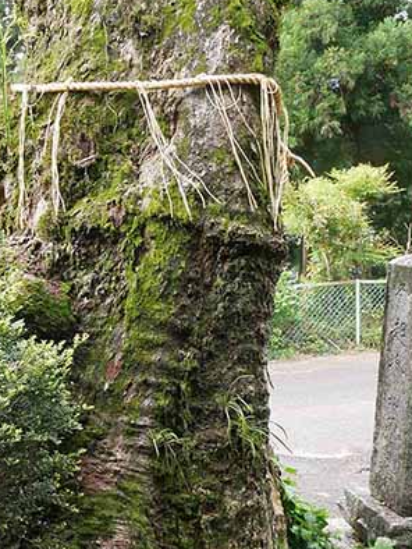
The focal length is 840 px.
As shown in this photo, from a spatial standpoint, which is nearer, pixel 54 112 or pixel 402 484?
pixel 54 112

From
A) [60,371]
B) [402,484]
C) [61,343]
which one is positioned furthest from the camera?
[402,484]

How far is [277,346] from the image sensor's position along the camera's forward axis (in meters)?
12.0

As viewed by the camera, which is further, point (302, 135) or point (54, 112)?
point (302, 135)

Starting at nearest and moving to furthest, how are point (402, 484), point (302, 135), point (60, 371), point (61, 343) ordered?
point (60, 371), point (61, 343), point (402, 484), point (302, 135)

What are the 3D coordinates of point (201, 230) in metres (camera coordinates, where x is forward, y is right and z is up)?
(2.79, -0.02, 0.14)

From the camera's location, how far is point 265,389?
3024 mm

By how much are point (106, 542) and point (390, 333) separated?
1.87 meters

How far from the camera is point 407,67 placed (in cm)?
1630

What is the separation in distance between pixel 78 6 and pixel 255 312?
1265mm

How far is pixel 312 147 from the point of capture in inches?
681

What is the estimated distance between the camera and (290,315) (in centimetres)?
1211

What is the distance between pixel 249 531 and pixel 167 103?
4.88 ft

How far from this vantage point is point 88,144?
2948 mm

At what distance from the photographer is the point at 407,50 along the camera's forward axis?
53.2 feet

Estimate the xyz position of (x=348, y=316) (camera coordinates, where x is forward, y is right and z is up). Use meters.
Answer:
(12.56, 2.09, -0.64)

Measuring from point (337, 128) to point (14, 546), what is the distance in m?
14.5

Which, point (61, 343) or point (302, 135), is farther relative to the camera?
point (302, 135)

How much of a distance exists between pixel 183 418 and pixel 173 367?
180 mm

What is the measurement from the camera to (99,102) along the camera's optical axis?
2.94m

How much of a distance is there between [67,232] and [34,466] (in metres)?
1.06

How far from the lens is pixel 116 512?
262 cm

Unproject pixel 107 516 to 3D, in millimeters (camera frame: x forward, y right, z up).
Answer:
(2604, -310, -767)
